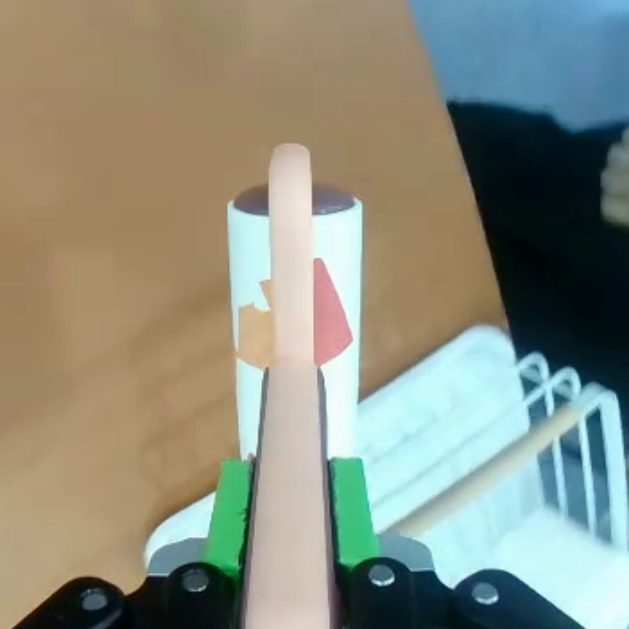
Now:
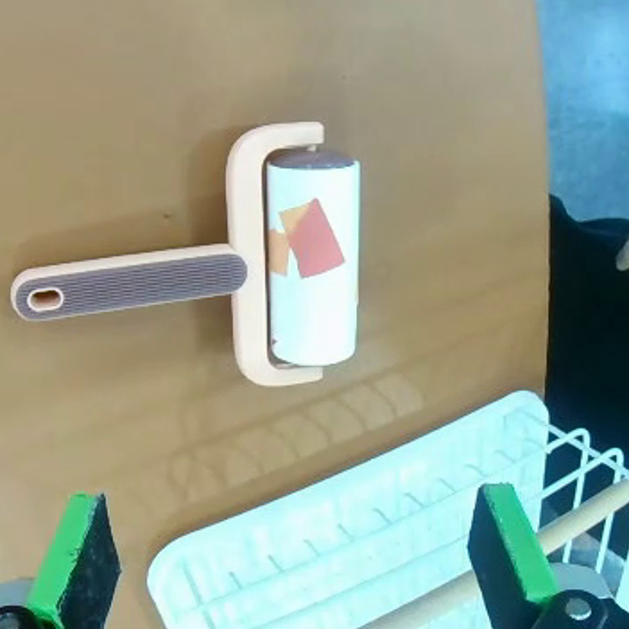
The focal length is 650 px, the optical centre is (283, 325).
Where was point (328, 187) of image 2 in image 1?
moved
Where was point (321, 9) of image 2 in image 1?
[166, 31]
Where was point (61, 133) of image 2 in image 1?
out of view
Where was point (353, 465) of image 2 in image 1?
hidden
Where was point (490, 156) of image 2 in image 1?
[378, 115]
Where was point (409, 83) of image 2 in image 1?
[272, 70]
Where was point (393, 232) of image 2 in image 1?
hidden
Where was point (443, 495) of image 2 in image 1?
[423, 441]
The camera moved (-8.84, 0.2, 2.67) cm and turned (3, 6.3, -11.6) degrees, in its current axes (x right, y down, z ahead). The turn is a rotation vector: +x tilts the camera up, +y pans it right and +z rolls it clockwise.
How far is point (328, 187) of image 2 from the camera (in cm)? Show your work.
Same point in image 1: it moved, so can't triangulate
Depth: about 29.2 cm
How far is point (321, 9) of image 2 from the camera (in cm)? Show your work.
Same point in image 1: (166, 31)
Lens distortion: too large to triangulate
Depth: about 30.5 cm
